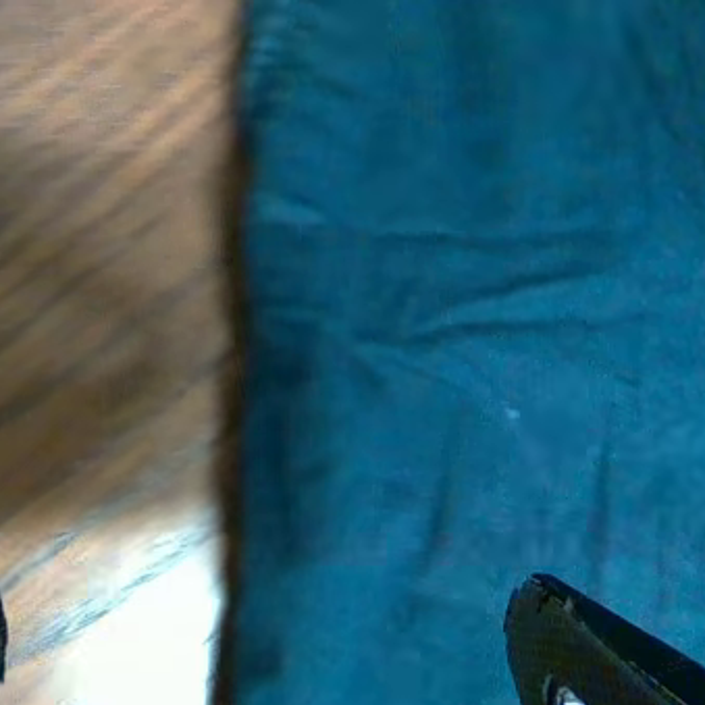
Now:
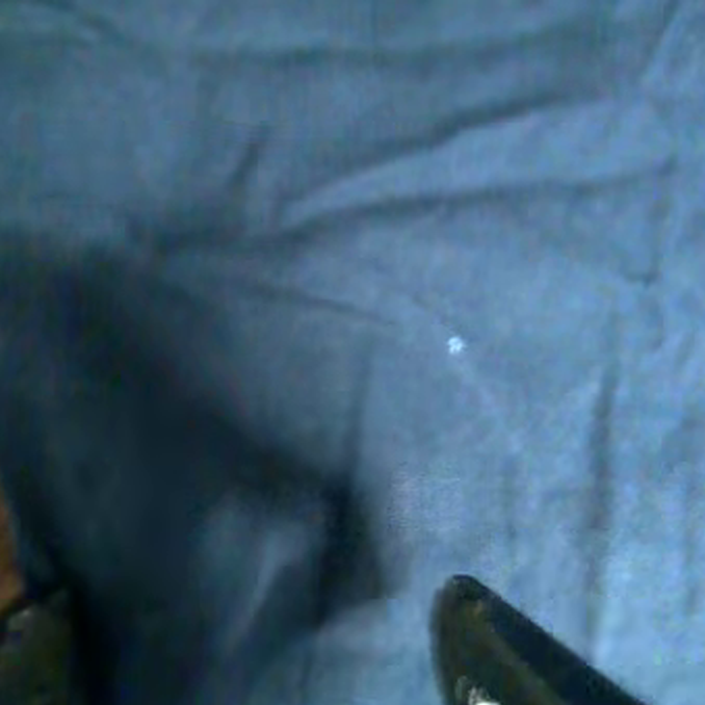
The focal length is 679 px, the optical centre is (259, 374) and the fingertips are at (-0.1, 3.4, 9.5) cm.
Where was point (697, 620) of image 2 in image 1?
[666, 618]
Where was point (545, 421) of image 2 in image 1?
[567, 468]
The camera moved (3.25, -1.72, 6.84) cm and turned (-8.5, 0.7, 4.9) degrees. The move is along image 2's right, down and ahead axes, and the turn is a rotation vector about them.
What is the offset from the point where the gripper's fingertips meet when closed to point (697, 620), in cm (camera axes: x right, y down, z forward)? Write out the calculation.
In image 1: (666, 618)
Lens distortion: small
Without the rotation = (666, 618) rotated by (8.5, -0.7, -4.9) degrees = (654, 475)
Parallax in y = 475 - 620 = -145 px
Pixels from centre = 475 - 374 = 101 px
Depth = (focal length · move down - pixels from centre · move ahead) / parallax = (679 · (-1.72) - 101 · 6.84) / (-145) = (-1167.88 - 690.84) / (-145) = -1858.72 / (-145) = 12.8 cm
Right of the camera ≈ 8.4 cm
Down from the camera ≈ 4.7 cm
Offset = (right, down, depth) - fingertips = (8.4, 4.7, 12.8) - (-0.1, 3.4, 9.5) = (8.5, 1.3, 3.3) cm
Is that point where the fingertips would close? no
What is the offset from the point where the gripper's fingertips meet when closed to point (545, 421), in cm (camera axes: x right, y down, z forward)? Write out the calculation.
In image 1: (567, 468)
Lens distortion: small
Without the rotation = (567, 468) rotated by (8.5, -0.7, -4.9) degrees = (558, 341)
Parallax in y = 341 - 421 = -80 px
Pixels from centre = 341 - 374 = -33 px
Depth = (focal length · move down - pixels from centre · move ahead) / parallax = (679 · (-1.72) - (-33) · 6.84) / (-80) = (-1167.88 - (-225.72)) / (-80) = -942.16 / (-80) = 11.8 cm
Right of the camera = (x - centre x) · depth / focal length = (545 - 259) · 11.8 / 679 = 5.0 cm
Down from the camera = (y - centre y) · depth / focal length = (421 - 374) · 11.8 / 679 = 0.8 cm
Offset = (right, down, depth) - fingertips = (5.0, 0.8, 11.8) - (-0.1, 3.4, 9.5) = (5.1, -2.6, 2.3) cm
Is that point where the fingertips would close? no
